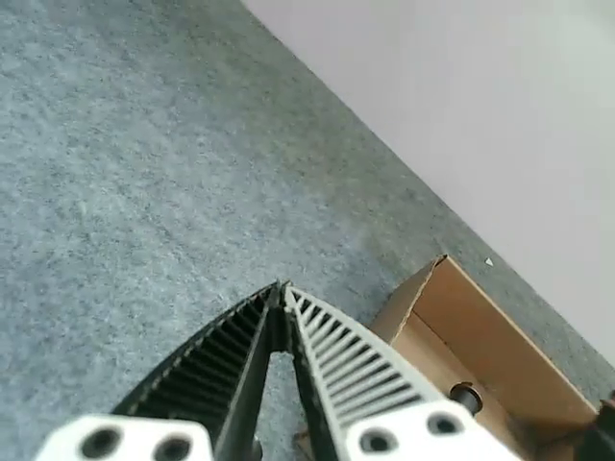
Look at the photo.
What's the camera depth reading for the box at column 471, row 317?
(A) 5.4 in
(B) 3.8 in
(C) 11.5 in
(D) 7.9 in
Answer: C
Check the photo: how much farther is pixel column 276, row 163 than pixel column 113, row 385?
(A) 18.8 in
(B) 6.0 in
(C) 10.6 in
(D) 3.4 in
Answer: B
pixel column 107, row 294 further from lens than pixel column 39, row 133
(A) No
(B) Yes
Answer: A
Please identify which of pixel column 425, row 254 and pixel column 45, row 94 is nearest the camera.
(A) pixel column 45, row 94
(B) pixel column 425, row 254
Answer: A
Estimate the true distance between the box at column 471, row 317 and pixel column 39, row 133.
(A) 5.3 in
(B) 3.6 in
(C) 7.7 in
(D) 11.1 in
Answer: D
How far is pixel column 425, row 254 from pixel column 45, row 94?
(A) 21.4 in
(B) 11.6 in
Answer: B
